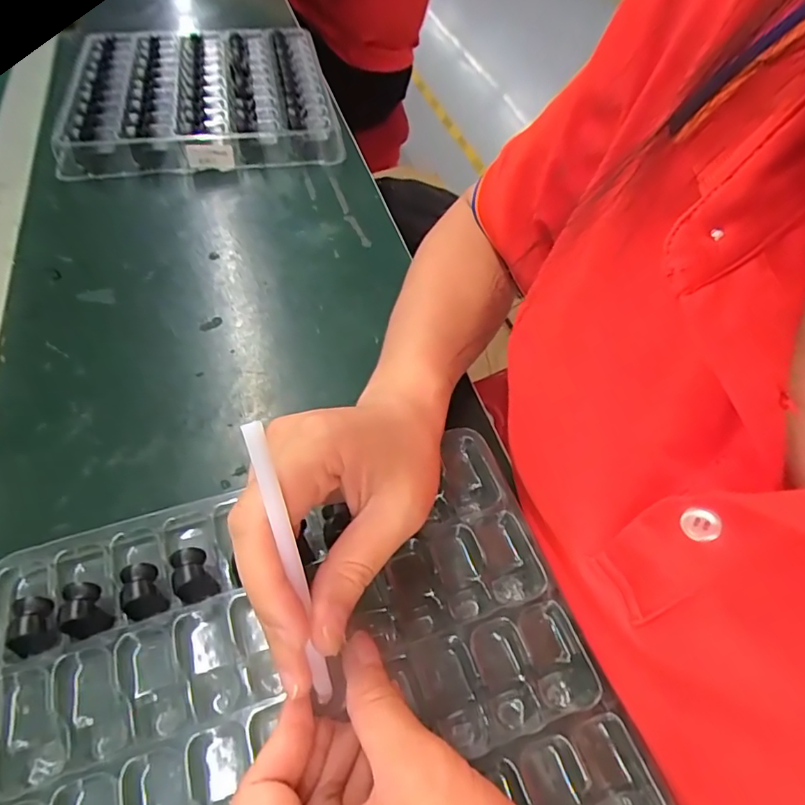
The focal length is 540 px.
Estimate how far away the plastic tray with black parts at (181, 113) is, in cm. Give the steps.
Endpoints: (51, 141), (340, 124)
True span ≈ 31.0 cm
Apparent span = √((340 − 51)² + (141 − 124)²) = 289 px
Depth = focal length × true span ÷ apparent span = 540 × 31.0 ÷ 289 = 57.9 cm
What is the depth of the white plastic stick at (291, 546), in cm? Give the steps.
Endpoints: (251, 422), (329, 701)
True span ≈ 9.9 cm
Apparent span = √((329 − 251)² + (701 − 422)²) = 290 px
Depth = focal length × true span ÷ apparent span = 540 × 9.9 ÷ 290 = 18.4 cm
